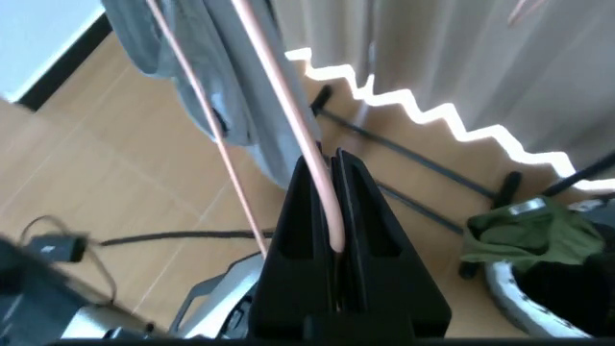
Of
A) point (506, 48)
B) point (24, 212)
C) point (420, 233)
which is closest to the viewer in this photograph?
point (506, 48)

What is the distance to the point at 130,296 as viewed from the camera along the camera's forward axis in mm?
1112

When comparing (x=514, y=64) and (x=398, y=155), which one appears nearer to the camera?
(x=514, y=64)

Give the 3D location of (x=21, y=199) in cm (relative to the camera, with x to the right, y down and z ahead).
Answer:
(-120.6, 10.2, 132.2)

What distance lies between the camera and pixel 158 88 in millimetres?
1350

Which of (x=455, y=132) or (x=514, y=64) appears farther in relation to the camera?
(x=455, y=132)

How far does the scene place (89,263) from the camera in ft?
3.861

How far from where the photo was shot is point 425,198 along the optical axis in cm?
101.1

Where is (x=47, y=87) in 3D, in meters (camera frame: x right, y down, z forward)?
(-1.221, -0.414, 1.470)

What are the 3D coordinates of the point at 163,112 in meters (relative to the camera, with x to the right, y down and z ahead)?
(-0.593, -0.260, 1.307)

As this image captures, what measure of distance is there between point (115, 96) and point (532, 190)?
164.4 cm

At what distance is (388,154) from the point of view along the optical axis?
107.9cm

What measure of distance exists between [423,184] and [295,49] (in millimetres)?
696

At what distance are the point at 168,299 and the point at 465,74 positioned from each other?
47.42 inches

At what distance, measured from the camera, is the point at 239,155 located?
1.219 m

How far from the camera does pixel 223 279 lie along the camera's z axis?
0.837m

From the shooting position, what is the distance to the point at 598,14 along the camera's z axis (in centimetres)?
60.7

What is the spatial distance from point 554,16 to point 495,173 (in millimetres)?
490

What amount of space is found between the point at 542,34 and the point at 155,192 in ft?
4.214

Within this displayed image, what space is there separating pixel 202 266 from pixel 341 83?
0.840 meters

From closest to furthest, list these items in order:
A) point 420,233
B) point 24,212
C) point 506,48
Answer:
1. point 506,48
2. point 420,233
3. point 24,212

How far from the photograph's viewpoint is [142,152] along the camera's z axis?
1.275m

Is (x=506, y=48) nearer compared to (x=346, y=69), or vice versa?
(x=506, y=48)
